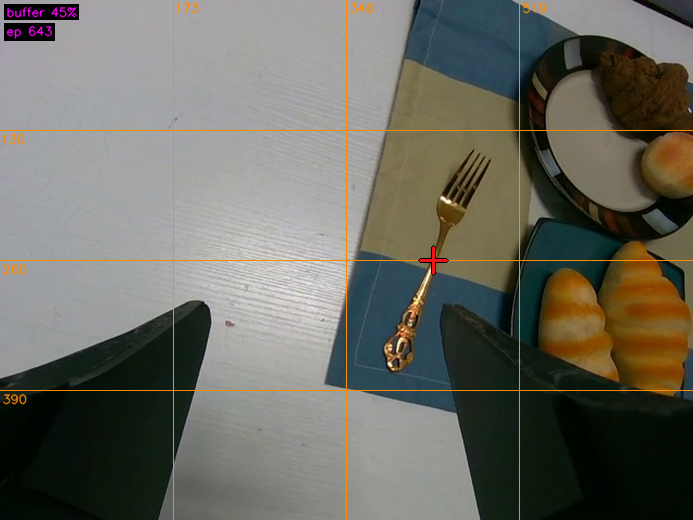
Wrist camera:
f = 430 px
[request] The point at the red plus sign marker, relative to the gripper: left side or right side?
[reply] right
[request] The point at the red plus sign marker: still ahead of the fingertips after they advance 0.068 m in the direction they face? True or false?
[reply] True
